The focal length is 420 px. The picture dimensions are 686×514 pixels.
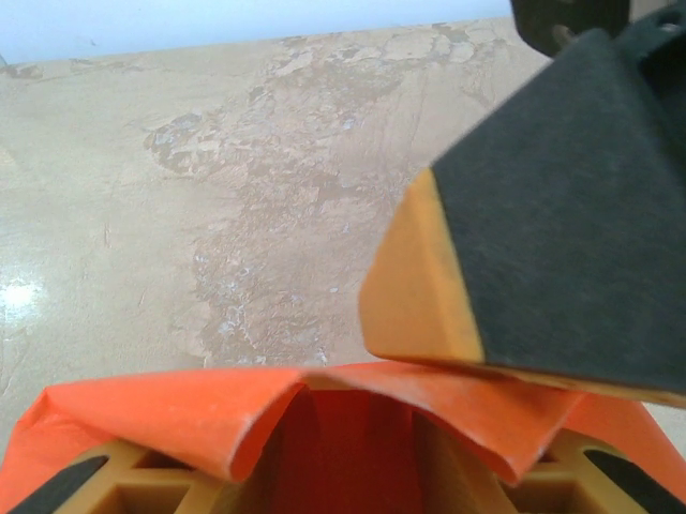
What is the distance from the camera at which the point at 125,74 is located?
1.361ft

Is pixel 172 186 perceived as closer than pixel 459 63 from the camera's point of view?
Yes

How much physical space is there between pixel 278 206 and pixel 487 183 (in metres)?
0.266

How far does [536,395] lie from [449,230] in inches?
1.13

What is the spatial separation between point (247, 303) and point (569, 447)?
0.233 m

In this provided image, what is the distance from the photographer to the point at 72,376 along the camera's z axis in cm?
24.7

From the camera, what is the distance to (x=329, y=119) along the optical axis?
38.0cm

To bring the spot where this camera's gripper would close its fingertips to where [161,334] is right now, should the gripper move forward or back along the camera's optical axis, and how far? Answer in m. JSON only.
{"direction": "forward", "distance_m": 0.169}

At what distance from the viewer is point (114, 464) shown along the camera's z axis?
63mm

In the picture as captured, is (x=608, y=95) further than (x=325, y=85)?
No

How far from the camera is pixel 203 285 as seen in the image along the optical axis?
0.283 meters

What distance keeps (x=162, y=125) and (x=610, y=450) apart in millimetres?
396

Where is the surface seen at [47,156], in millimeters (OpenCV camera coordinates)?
(-245, -82, 349)

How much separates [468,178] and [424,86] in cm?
37.9

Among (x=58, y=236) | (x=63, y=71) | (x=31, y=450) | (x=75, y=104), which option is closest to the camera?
(x=31, y=450)

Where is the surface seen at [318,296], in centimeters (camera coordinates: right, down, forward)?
(-1.3, 2.8, 28.0)

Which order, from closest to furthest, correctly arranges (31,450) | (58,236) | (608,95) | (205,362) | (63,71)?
(608,95)
(31,450)
(205,362)
(58,236)
(63,71)

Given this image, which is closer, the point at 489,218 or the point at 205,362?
the point at 489,218

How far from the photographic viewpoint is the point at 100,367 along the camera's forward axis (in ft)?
0.821

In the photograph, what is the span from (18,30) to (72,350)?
0.404m

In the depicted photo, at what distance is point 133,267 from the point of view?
0.951 feet

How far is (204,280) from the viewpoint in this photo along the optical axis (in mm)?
285

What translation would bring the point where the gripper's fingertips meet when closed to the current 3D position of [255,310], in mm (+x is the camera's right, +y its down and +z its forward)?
(-55, 2, 180)

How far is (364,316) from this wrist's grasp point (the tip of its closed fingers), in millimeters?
21

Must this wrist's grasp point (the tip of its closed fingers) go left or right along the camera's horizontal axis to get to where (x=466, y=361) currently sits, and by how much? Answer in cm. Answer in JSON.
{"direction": "right", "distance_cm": 1.8}

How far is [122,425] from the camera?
6.5 centimetres

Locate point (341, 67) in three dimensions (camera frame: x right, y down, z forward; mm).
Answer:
(3, -191, 426)
